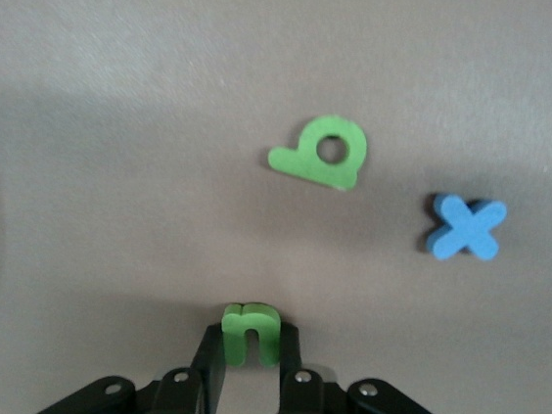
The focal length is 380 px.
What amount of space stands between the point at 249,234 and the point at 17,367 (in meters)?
0.12

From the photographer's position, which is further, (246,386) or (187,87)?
(246,386)

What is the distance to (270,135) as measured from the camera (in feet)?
0.46

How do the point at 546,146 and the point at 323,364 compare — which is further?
the point at 323,364

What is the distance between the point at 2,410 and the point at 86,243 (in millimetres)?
94

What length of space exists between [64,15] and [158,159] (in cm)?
5.9

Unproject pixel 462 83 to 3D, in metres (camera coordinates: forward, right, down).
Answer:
(0.135, 0.066, -0.044)

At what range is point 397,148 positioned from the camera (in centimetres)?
14.1

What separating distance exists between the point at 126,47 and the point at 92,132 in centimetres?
3.4

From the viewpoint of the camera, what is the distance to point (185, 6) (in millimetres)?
133

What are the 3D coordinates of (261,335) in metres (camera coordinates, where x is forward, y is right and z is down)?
(0.149, -0.006, 0.051)

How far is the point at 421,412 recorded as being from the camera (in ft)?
0.32

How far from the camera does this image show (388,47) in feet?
0.44

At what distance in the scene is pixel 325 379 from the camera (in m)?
0.16

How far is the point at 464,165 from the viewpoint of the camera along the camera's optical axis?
141mm

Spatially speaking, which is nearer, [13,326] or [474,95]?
[474,95]

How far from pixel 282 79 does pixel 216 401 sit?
0.12m

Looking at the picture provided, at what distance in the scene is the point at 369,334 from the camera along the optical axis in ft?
0.51

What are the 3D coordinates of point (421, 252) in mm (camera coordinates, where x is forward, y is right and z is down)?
(148, 57, 18)

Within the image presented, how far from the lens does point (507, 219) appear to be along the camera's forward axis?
145 mm

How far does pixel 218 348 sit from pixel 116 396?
0.04 m
